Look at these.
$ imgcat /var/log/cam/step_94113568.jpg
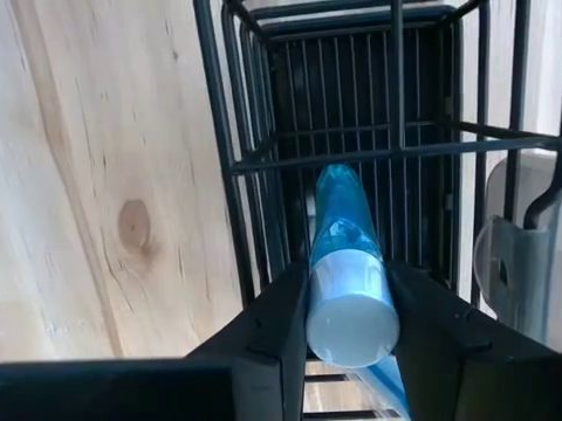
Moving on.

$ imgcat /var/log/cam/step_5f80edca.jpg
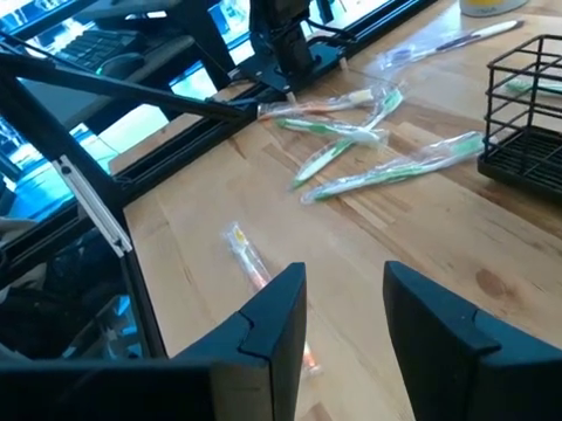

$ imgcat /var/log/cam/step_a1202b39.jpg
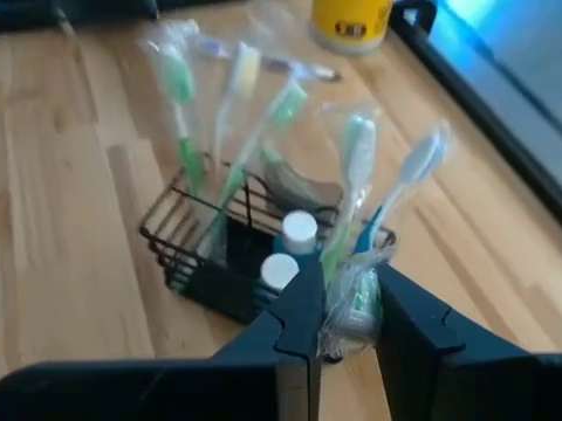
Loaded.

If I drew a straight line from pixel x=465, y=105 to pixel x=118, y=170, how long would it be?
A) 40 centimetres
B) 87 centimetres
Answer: A) 40 centimetres
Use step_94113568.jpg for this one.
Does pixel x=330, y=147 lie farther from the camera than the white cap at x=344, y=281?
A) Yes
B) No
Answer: A) Yes
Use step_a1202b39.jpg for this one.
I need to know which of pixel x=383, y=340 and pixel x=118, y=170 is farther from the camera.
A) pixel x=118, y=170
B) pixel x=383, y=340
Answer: A) pixel x=118, y=170
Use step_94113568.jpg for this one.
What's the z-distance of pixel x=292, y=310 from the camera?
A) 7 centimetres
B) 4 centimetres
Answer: A) 7 centimetres
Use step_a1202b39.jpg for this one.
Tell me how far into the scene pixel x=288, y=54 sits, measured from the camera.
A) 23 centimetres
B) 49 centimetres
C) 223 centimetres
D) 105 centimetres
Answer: B) 49 centimetres
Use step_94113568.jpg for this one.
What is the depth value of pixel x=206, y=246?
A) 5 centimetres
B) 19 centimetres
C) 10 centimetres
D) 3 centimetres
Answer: B) 19 centimetres
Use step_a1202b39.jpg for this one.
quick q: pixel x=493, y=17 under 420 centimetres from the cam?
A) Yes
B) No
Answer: A) Yes
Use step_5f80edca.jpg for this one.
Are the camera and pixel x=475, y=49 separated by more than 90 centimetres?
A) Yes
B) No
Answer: B) No
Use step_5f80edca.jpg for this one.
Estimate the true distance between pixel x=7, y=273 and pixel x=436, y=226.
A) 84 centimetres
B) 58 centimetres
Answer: B) 58 centimetres
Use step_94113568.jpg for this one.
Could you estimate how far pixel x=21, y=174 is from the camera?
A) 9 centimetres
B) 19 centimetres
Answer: B) 19 centimetres
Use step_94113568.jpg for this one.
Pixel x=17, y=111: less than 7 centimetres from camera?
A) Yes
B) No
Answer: B) No
